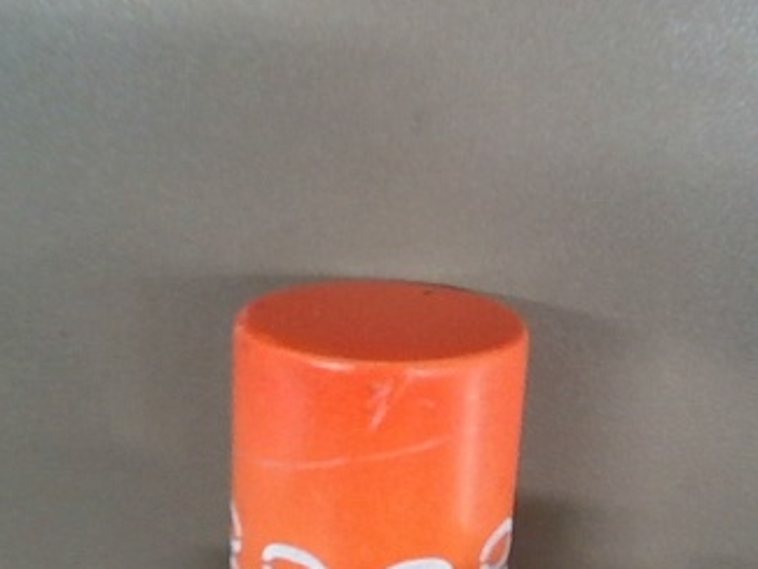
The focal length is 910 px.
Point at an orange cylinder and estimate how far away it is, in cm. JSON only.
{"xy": [377, 387], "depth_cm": 12.7}
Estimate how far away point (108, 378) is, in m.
0.17
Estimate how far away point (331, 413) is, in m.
0.13
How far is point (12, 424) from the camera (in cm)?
17.5
